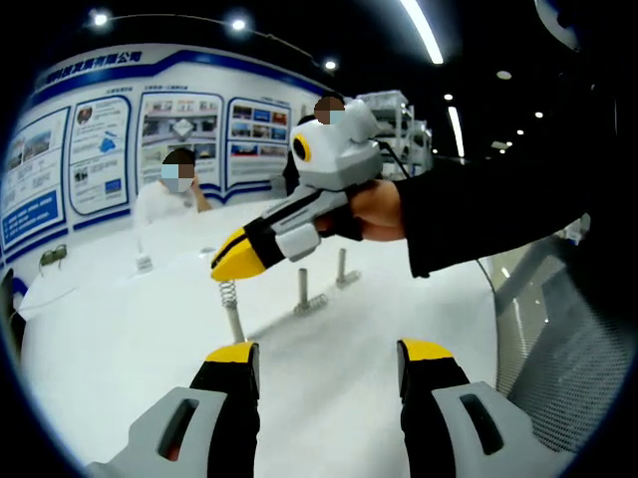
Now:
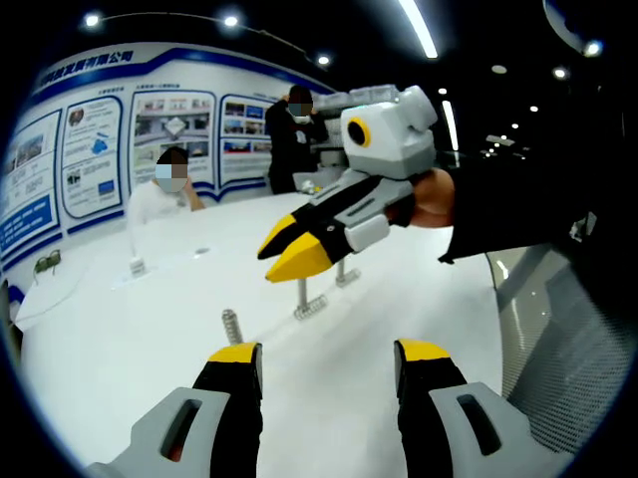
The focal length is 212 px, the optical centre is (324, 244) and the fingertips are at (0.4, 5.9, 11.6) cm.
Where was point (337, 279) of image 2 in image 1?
[338, 279]
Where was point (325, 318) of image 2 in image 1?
[325, 316]
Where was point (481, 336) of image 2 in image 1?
[477, 335]
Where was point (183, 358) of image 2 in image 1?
[186, 352]
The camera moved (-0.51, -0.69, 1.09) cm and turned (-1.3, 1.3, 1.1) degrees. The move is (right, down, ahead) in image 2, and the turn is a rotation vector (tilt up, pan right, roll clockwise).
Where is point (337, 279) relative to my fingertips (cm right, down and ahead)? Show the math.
In image 1: (338, 279)
Lens distortion: small
With the camera's turn undone = (338, 279) rotated by (1.3, -1.3, -1.1) degrees = (334, 274)
Shift in y = 274 - 279 = -5 px, too small to triangulate
Estimated depth: about 34.8 cm
Right of the camera = (x - centre x) * depth / focal length = (337 - 324) * 34.8 / 212 = 2.1 cm
Down from the camera = (y - centre y) * depth / focal length = (279 - 244) * 34.8 / 212 = 5.7 cm
From the fingertips = (right, down, depth) - fingertips = (2.1, 5.7, 34.8) - (0.4, 5.9, 11.6) = (1.7, -0.2, 23.2) cm
Would the fingertips close on that exact spot? no
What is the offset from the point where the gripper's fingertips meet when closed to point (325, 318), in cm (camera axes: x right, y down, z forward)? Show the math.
In image 1: (325, 316)
Lens distortion: small
With the camera's turn undone = (325, 316) rotated by (1.3, -1.3, -1.1) degrees = (322, 311)
Shift in y = 311 - 318 = -7 px, too small to triangulate
Estimated depth: about 26.0 cm
Right of the camera: about 0.1 cm
Down from the camera: about 9.5 cm
From the fingertips = (right, down, depth) - fingertips = (0.1, 9.5, 26.0) - (0.4, 5.9, 11.6) = (-0.3, 3.6, 14.4) cm
Would the fingertips close on that exact spot? no
